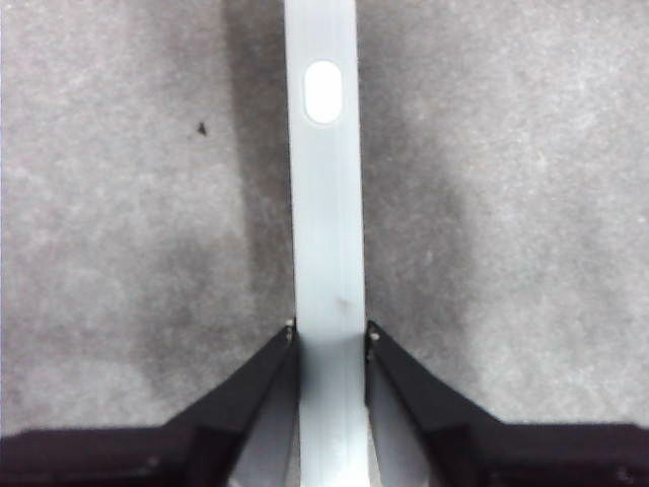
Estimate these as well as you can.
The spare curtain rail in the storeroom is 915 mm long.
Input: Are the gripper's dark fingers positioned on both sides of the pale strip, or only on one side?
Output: The fingers are positioned on both sides of the strip.
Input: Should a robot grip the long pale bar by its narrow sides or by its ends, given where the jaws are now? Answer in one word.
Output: Sides
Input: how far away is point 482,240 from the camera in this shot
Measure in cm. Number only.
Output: 14.0
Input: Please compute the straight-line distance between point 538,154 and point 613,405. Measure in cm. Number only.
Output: 7.9
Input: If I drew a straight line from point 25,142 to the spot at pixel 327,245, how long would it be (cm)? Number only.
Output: 9.5
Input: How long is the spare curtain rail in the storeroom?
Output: The spare curtain rail is 915 mm long.
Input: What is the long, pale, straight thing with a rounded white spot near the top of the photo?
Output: It is a flat, narrow strip or bar with an oval hole or mark in it.
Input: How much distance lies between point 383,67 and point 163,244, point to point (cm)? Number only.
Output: 8.5
